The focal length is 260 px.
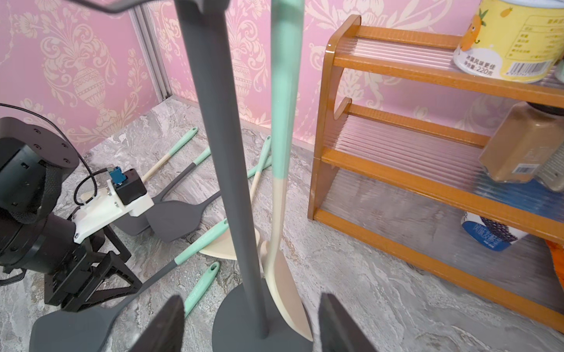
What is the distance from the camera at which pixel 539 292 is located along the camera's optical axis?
1.398 feet

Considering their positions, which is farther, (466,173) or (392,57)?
(466,173)

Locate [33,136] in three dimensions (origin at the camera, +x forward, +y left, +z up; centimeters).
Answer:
(21.3, 23.1, 3.4)

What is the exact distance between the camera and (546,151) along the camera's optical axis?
327mm

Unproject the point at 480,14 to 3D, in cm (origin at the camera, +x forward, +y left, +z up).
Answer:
(24.6, -17.2, 13.3)

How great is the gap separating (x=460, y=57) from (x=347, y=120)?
18.4 cm

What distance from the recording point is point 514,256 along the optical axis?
46.2cm

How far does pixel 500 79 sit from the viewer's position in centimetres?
25.7

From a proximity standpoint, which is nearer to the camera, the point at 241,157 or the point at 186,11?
the point at 186,11

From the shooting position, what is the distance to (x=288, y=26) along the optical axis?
10.3 centimetres

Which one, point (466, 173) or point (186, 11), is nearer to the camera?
point (186, 11)

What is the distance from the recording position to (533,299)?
1.380 ft

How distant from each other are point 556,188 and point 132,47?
90.9cm

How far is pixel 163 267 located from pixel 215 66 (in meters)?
0.406

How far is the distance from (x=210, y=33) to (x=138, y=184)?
0.861 feet

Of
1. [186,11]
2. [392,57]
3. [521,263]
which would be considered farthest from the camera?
[521,263]

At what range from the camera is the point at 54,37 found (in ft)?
1.724

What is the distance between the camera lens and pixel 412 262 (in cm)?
43.8

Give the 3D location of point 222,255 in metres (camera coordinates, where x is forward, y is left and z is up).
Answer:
(0.406, 0.094, -0.115)

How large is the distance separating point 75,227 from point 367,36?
1.368 ft

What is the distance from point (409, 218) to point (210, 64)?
49.7 cm

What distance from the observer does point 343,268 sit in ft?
1.464

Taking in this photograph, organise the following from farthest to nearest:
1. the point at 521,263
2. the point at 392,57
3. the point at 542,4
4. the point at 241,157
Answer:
the point at 521,263, the point at 392,57, the point at 542,4, the point at 241,157
